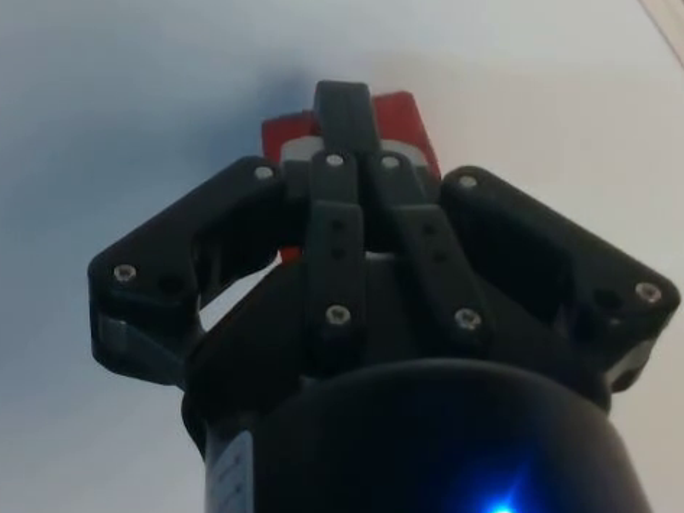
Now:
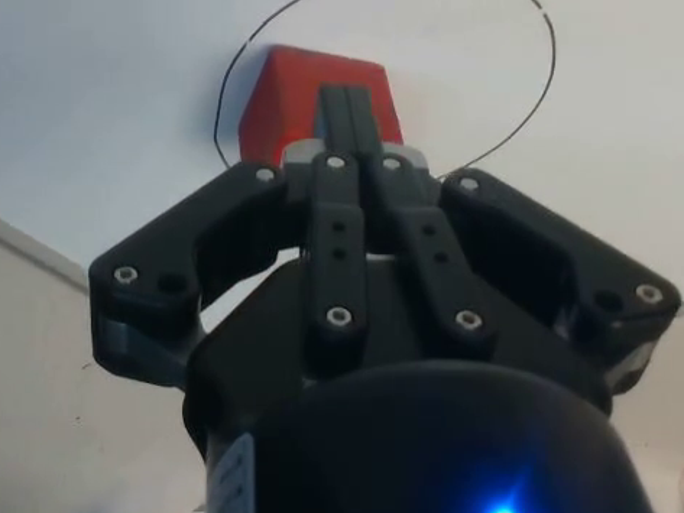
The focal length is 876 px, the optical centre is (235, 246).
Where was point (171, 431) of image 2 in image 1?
out of view
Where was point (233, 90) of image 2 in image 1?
hidden
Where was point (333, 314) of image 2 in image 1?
moved
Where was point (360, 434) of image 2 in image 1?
on the gripper
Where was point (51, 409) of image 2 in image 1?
out of view
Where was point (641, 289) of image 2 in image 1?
on the gripper
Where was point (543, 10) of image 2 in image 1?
hidden
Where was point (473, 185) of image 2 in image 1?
on the gripper
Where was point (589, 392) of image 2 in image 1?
on the gripper
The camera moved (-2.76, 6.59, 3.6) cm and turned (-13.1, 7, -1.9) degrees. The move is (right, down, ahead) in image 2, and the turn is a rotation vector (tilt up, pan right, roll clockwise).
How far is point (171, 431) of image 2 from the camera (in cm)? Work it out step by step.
Match in image 1: out of view, so can't triangulate
Depth by eye ≈ 65.7 cm
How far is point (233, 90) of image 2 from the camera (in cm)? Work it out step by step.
Match in image 1: hidden, so can't triangulate
Depth by eye ≈ 37.5 cm
